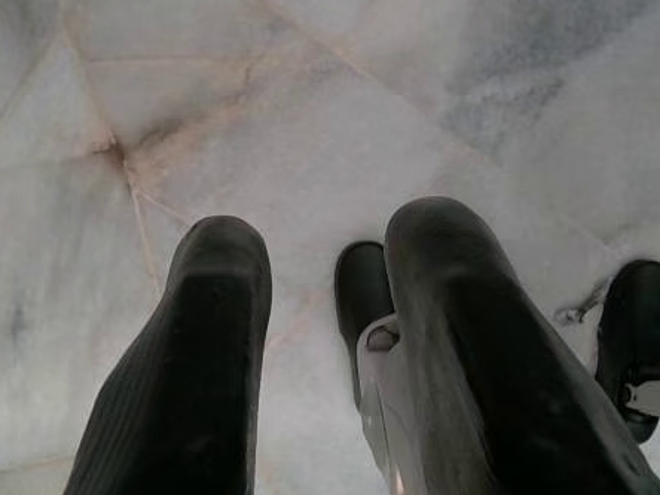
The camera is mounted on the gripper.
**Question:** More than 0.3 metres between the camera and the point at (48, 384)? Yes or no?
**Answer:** Yes.

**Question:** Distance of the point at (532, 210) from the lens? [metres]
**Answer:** 0.659 metres.

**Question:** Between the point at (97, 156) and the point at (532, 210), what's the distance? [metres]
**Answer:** 0.470 metres.

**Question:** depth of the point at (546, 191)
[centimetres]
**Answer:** 65.8 centimetres.

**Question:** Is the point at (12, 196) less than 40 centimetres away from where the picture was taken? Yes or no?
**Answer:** No.

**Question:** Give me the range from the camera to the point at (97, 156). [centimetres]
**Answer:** 62.2 centimetres.

